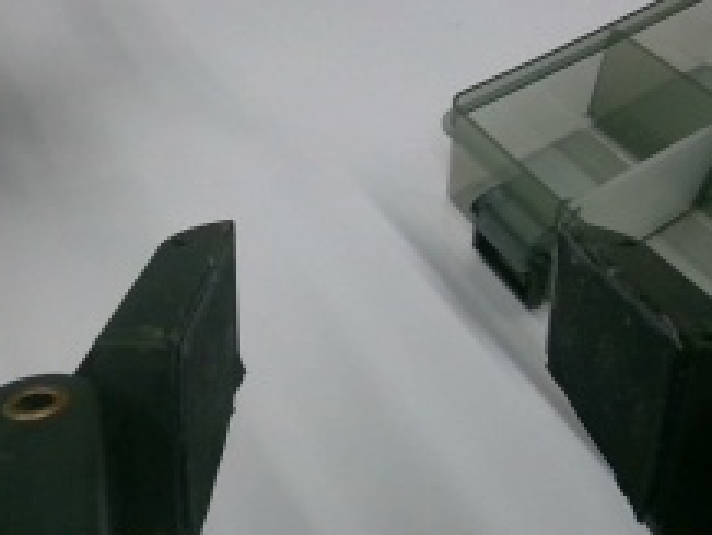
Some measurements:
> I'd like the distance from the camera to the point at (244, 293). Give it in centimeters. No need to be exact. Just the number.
22
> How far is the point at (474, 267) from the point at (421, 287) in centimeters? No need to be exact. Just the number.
2
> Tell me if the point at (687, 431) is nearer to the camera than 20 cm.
yes
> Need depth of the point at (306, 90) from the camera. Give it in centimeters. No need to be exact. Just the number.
27
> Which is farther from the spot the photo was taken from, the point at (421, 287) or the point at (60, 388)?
point at (421, 287)
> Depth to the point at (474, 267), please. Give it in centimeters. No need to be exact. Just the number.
22
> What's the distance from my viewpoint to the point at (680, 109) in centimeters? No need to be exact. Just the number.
21
